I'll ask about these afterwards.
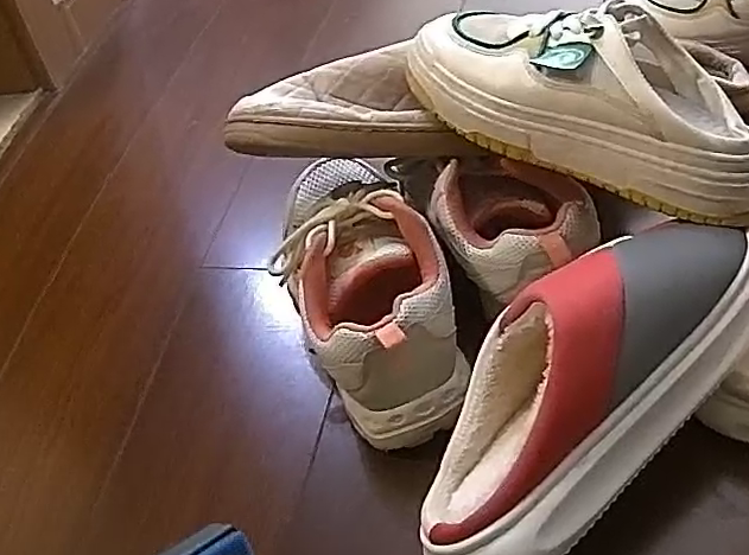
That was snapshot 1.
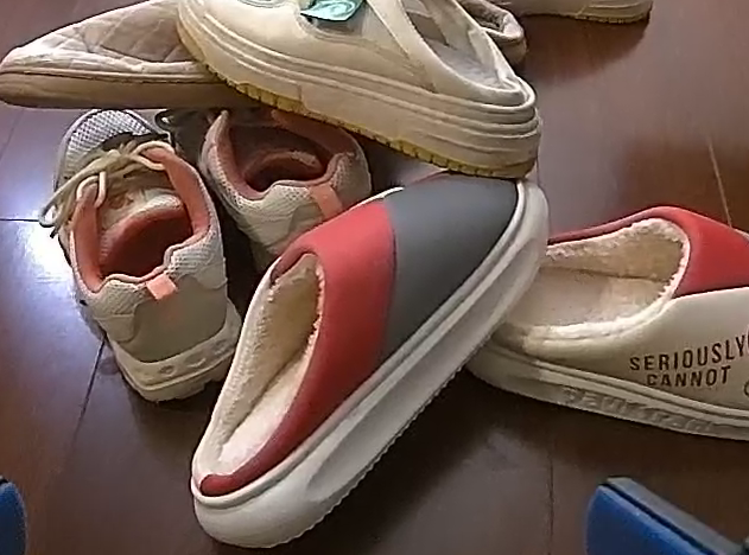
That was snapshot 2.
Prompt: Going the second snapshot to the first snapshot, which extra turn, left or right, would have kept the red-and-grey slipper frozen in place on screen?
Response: Right.

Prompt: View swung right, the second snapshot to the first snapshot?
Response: No.

